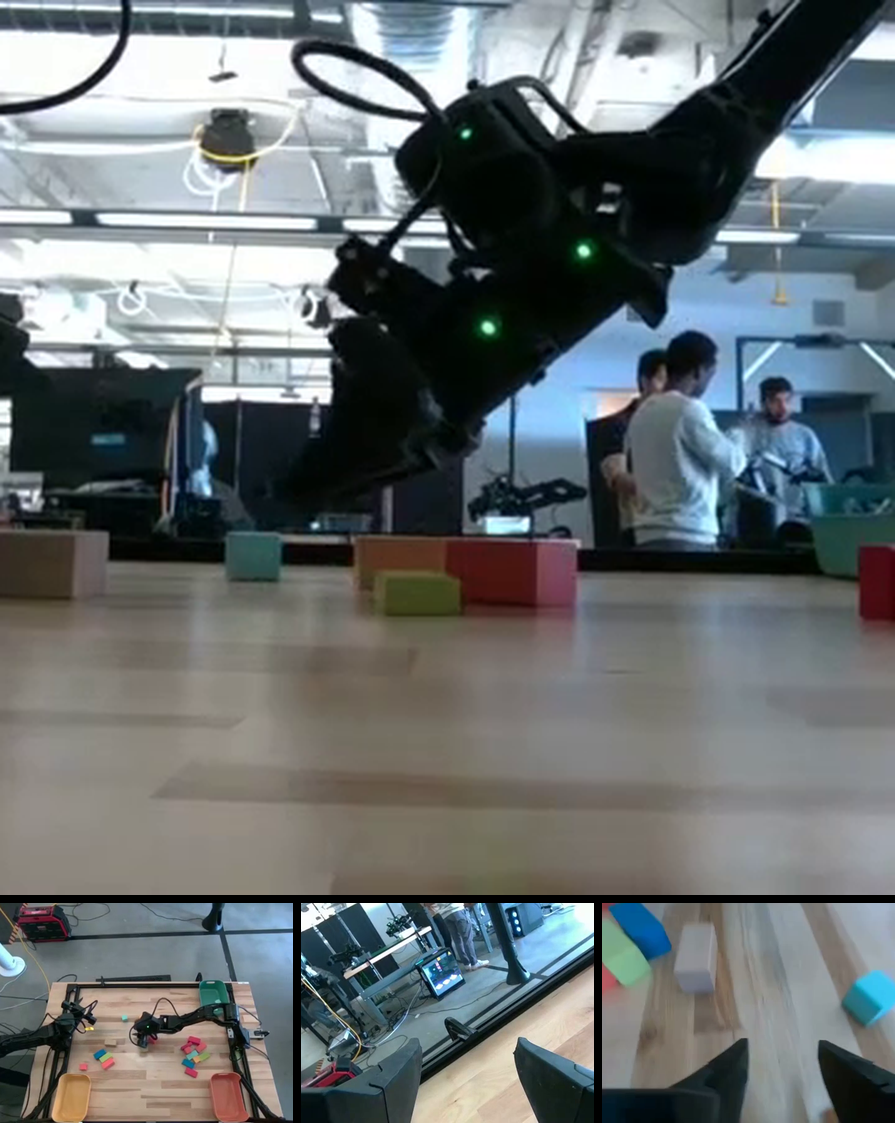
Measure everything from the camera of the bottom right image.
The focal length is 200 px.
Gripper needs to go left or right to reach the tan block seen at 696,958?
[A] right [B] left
B

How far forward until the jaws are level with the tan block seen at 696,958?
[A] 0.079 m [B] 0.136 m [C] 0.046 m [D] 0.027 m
A

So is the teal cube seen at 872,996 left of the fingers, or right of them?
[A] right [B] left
A

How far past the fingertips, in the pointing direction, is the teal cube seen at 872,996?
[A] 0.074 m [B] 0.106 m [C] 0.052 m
C

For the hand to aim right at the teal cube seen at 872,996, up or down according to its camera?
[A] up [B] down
A

